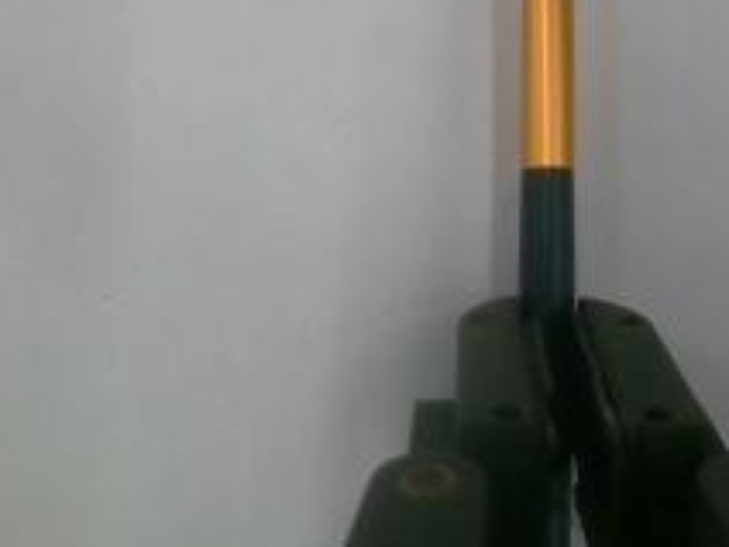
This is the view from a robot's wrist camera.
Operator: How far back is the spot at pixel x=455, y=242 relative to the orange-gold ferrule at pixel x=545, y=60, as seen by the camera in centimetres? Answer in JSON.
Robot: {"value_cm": 2.1}
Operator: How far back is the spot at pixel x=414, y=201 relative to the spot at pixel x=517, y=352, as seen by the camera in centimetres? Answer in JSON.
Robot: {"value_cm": 2.9}
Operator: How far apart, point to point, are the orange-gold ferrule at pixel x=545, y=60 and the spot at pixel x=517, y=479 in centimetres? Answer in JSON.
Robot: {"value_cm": 5.0}
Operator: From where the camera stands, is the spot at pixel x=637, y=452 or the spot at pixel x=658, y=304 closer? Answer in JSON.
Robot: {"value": "spot at pixel x=637, y=452"}
